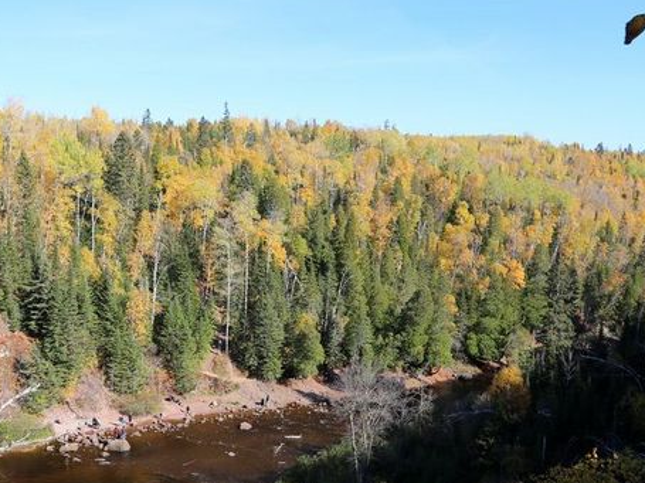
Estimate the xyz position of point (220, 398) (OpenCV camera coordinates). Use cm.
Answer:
(-963, 1484, 6084)

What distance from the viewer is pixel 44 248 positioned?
204ft

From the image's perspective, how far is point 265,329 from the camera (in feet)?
219

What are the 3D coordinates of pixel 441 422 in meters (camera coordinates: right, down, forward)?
(6.94, 10.70, 39.10)

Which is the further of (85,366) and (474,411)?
(85,366)

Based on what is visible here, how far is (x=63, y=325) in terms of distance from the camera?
51590 millimetres

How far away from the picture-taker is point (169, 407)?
56.7 metres

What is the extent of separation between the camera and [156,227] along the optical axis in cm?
7788

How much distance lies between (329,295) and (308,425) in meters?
24.7

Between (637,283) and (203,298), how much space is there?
5141 centimetres

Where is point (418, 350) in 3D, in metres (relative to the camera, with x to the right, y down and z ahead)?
(10.67, 12.29, 74.59)

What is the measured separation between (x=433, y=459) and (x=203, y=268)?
4911cm

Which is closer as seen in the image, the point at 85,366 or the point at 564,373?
the point at 564,373

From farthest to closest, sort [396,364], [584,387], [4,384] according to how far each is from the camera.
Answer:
[396,364]
[4,384]
[584,387]

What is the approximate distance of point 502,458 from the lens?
101ft

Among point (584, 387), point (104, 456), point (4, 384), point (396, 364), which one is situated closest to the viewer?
point (584, 387)

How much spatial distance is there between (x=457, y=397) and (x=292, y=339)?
2124 cm

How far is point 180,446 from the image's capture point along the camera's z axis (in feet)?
151

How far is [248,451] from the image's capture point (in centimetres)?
4644

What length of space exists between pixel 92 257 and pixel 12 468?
32.3m

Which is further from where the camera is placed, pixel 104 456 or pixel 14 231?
pixel 14 231

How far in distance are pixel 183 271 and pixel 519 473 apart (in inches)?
1824

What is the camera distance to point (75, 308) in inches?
2095
